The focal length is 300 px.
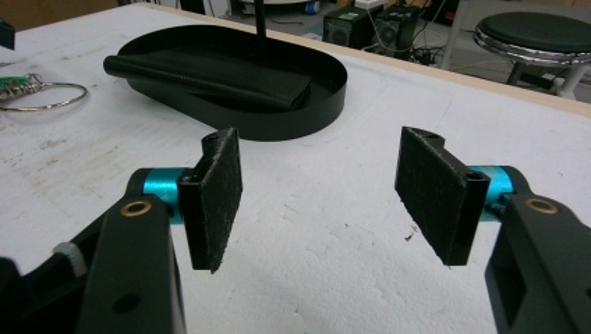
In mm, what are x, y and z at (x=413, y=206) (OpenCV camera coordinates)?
(41, 14, 105)

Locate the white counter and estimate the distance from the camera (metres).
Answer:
[335,277], 0.176 metres

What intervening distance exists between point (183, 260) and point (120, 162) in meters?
0.123

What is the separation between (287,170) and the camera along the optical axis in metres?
0.246

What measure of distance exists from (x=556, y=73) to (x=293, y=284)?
6.997 feet

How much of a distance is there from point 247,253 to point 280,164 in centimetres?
8.5

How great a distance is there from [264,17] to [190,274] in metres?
0.305

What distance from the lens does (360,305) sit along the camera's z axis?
0.538 ft

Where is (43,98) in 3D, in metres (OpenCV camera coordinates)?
(-0.287, -0.078, 0.344)

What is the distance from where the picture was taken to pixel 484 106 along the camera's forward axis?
315mm

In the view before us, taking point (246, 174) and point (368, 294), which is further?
point (246, 174)

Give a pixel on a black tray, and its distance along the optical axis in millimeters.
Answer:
[307,116], 263 millimeters

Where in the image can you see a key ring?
(42, 98)

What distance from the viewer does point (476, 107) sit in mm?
312

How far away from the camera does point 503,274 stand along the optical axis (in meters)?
0.073

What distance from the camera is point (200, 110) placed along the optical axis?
0.287 meters

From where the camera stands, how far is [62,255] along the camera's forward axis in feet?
0.223

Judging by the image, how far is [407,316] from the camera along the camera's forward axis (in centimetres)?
15.9

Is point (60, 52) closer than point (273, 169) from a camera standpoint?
No

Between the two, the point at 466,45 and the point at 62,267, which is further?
the point at 466,45
